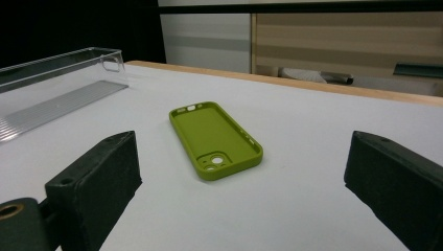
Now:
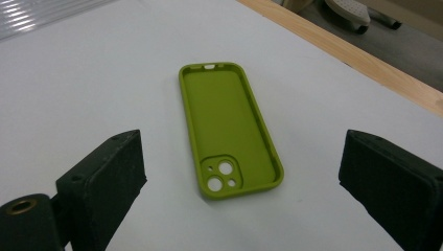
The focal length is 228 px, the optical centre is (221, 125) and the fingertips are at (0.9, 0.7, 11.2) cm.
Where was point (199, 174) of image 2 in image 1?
[197, 165]
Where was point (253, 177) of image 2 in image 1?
[240, 159]
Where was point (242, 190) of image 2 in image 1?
[232, 164]
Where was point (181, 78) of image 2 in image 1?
[171, 118]
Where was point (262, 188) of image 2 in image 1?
[249, 161]
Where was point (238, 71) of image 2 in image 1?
[214, 106]
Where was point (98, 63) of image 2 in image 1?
[106, 125]
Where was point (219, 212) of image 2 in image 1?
[218, 186]
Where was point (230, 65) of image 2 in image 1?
[206, 103]
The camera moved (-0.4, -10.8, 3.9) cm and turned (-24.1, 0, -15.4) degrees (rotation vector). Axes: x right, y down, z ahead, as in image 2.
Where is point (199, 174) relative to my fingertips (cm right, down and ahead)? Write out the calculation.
In image 1: (197, 165)
Lens distortion: small
Corrected for the turn = (197, 165) rotated by (24.1, 0, 15.4) degrees = (200, 61)
Shift in y = 61 - 174 = -113 px
Pixels from centre = 61 - 125 = -64 px
Depth = (focal length * move down - pixels from centre * move ahead) / shift = (228 * (-10.8) - (-64) * 3.9) / (-113) = (-2462.4 - (-249.6)) / (-113) = -2212.8 / (-113) = 19.6 cm
Right of the camera = (x - centre x) * depth / focal length = (199 - 221) * 19.6 / 228 = -1.9 cm
Down from the camera = (y - centre y) * depth / focal length = (174 - 125) * 19.6 / 228 = 4.2 cm
Offset = (right, down, depth) - fingertips = (-1.9, 4.2, 19.6) - (0.9, 0.7, 11.2) = (-2.8, 3.5, 8.4) cm
Between the fingers? no
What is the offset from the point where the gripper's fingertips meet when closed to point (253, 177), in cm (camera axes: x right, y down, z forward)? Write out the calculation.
In image 1: (240, 159)
Lens distortion: small
Corrected for the turn = (240, 159) rotated by (24.1, 0, 15.4) degrees = (244, 67)
Shift in y = 67 - 177 = -110 px
Pixels from centre = 67 - 125 = -58 px
Depth = (focal length * move down - pixels from centre * move ahead) / shift = (228 * (-10.8) - (-58) * 3.9) / (-110) = (-2462.4 - (-226.2)) / (-110) = -2236.2 / (-110) = 20.3 cm
Right of the camera = (x - centre x) * depth / focal length = (253 - 221) * 20.3 / 228 = 2.8 cm
Down from the camera = (y - centre y) * depth / focal length = (177 - 125) * 20.3 / 228 = 4.6 cm
Offset = (right, down, depth) - fingertips = (2.8, 4.6, 20.3) - (0.9, 0.7, 11.2) = (1.9, 3.9, 9.1) cm
Between the fingers? no
